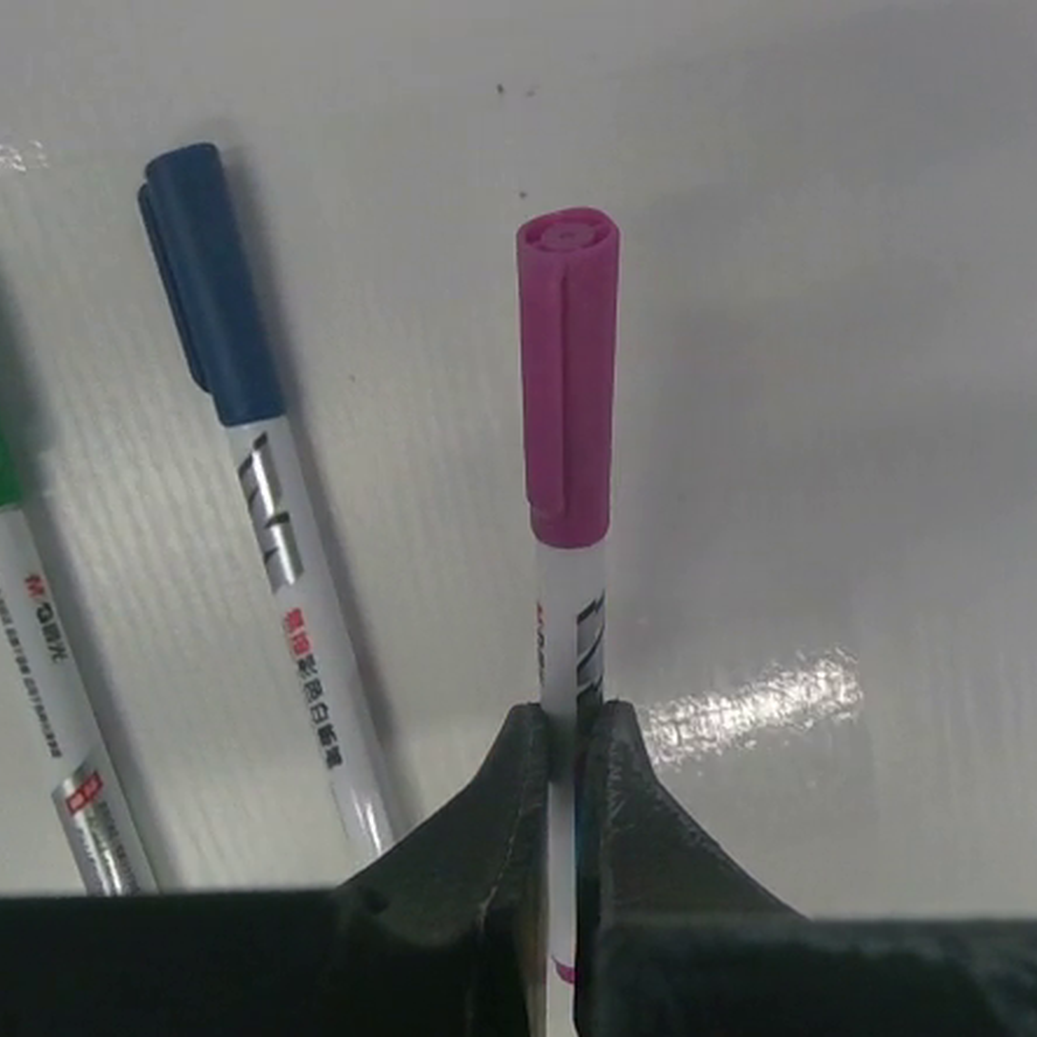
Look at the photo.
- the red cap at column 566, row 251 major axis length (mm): 43
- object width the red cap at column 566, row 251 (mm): 11
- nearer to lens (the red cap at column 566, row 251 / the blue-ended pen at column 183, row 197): red cap
